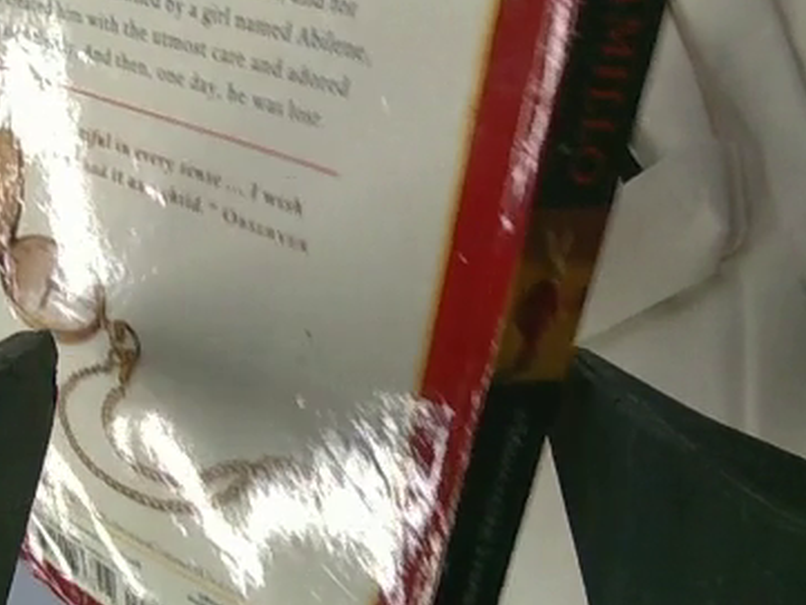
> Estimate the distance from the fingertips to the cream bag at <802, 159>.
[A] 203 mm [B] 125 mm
A
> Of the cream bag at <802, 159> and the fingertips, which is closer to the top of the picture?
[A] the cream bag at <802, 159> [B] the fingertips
A
